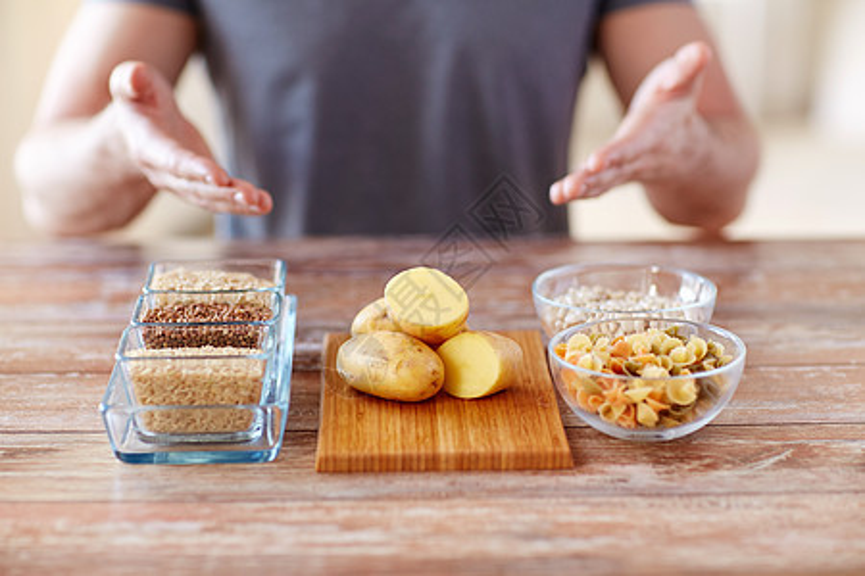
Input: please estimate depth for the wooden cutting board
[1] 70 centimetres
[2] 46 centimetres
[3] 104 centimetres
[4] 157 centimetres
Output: 3
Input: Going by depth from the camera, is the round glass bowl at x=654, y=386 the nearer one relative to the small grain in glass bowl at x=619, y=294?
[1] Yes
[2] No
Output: 1
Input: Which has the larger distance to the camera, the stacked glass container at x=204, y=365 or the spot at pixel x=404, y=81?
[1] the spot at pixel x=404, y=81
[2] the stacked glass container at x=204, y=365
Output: 1
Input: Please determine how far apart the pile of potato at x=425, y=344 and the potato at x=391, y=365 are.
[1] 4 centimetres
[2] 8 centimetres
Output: 1
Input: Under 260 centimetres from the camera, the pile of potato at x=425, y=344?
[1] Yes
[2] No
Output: 1
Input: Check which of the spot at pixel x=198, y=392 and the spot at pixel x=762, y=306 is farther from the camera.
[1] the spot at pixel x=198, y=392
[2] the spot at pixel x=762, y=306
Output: 2
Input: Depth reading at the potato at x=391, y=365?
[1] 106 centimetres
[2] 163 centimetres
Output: 1
